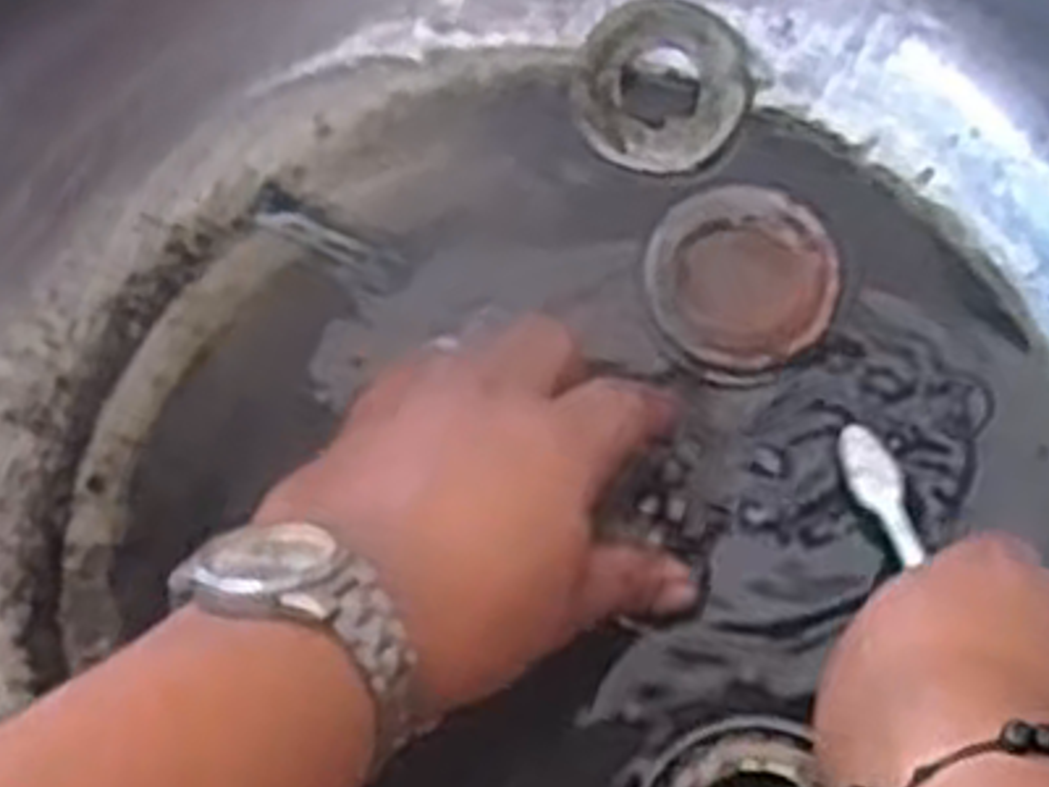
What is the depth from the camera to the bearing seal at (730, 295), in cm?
62.8
